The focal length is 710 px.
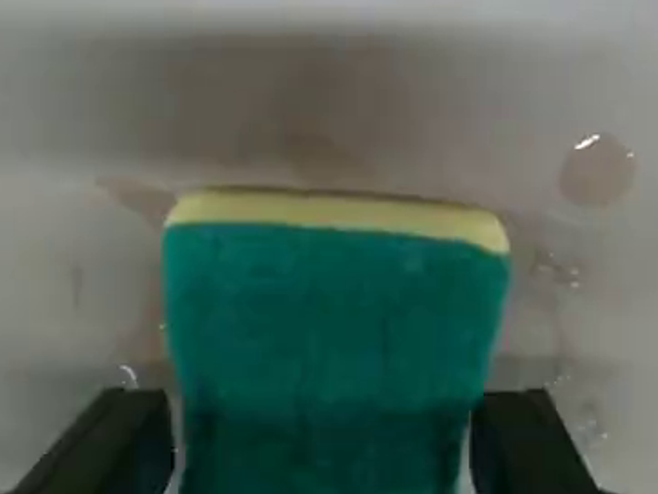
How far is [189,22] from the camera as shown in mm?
148

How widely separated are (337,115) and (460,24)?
3.3 cm

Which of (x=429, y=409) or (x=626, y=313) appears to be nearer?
(x=429, y=409)

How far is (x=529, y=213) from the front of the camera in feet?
0.530

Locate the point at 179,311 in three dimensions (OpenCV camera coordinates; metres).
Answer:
(-0.029, 0.012, 0.141)

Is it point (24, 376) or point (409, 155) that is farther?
point (24, 376)

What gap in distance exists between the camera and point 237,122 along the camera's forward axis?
0.155 metres

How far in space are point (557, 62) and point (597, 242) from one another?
4.4 cm

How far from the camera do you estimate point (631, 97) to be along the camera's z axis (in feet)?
0.497

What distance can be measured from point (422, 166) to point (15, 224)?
0.094 metres

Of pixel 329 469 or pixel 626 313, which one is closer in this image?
pixel 329 469

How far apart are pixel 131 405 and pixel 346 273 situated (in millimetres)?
46

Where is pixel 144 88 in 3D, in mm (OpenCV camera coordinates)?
(-40, -35, 153)

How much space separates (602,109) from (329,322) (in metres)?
0.077

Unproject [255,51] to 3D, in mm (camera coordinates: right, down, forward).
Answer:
(-16, -42, 149)

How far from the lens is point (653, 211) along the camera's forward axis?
0.161 meters

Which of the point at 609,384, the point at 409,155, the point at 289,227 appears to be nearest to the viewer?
the point at 289,227

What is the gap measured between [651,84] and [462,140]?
4.4cm

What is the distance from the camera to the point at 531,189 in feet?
0.523

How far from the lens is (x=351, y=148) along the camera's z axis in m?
0.157

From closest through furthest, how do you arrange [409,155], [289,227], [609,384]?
[289,227] → [409,155] → [609,384]

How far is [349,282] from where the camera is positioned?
0.137 meters

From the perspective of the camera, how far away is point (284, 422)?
0.147m
